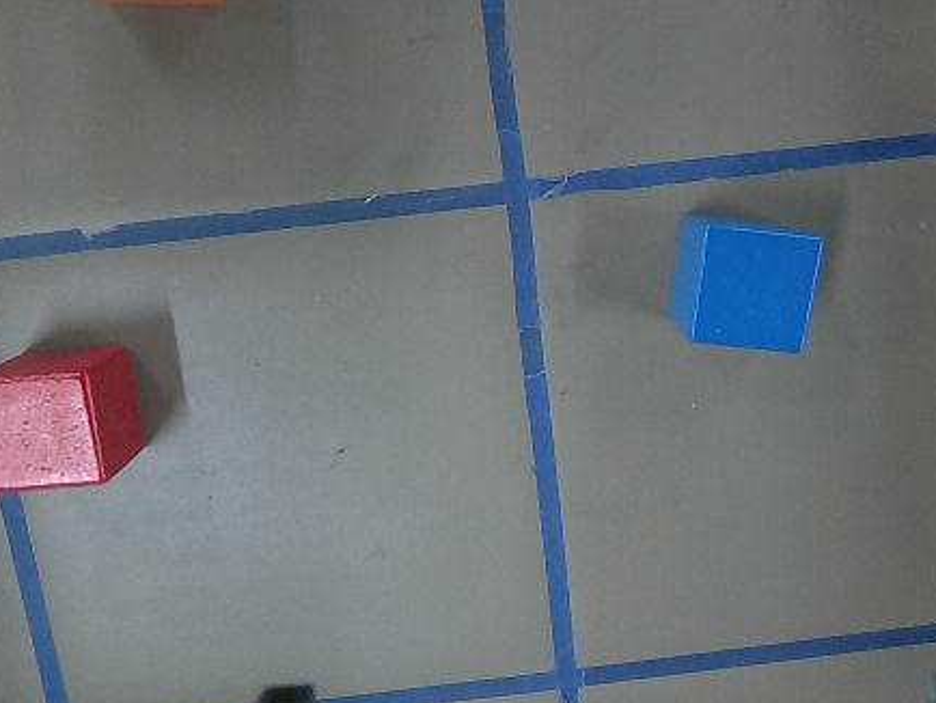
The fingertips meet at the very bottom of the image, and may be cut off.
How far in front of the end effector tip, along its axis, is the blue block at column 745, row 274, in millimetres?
255
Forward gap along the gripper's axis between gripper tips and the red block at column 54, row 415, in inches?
9.6
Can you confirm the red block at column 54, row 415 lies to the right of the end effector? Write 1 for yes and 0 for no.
0
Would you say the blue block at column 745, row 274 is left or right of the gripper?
right
